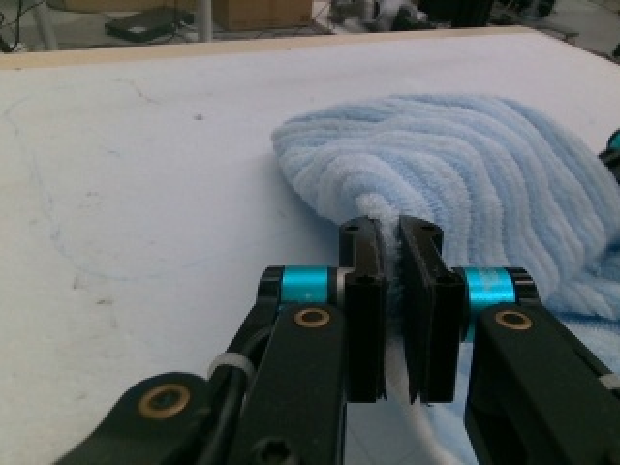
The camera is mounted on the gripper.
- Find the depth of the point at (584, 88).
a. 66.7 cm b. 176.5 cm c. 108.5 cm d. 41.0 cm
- d
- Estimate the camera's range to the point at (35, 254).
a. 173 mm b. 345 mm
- a
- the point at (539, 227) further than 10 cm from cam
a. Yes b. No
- a
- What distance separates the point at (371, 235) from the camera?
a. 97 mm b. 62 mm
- a
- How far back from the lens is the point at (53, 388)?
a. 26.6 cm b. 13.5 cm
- b
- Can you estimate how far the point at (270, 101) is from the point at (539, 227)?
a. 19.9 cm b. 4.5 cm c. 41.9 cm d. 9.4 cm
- a
